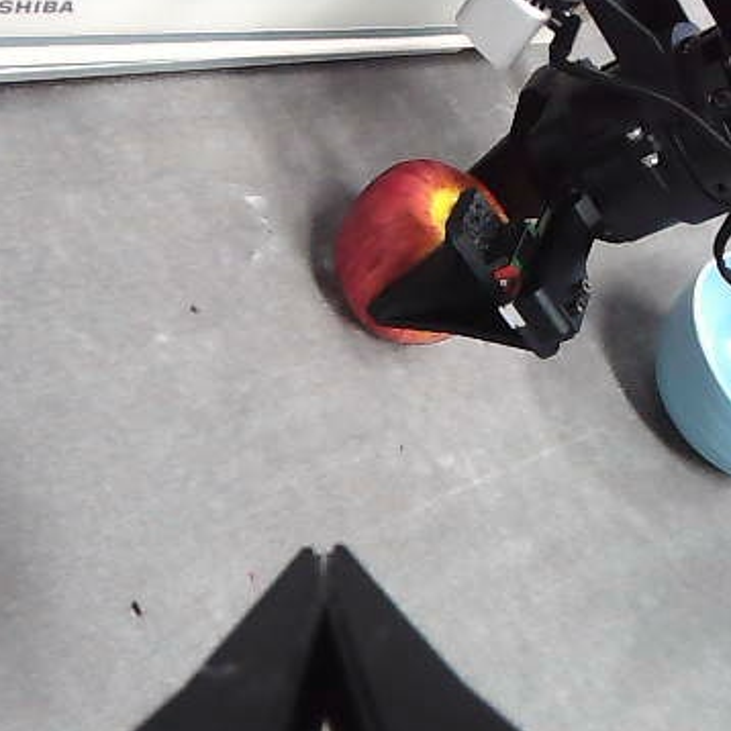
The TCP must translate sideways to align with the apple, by 0.03 m right.
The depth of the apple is 0.37 m.
